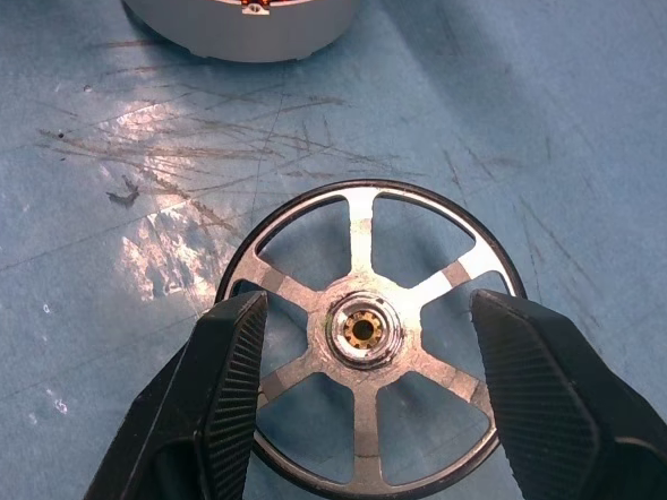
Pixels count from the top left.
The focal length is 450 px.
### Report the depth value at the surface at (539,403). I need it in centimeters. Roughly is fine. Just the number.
8

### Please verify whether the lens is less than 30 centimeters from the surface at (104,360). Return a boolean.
True

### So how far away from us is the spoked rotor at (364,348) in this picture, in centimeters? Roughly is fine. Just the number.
12

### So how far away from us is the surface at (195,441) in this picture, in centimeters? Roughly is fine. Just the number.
6

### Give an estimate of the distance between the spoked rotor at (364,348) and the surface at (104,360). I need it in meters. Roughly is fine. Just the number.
0.07

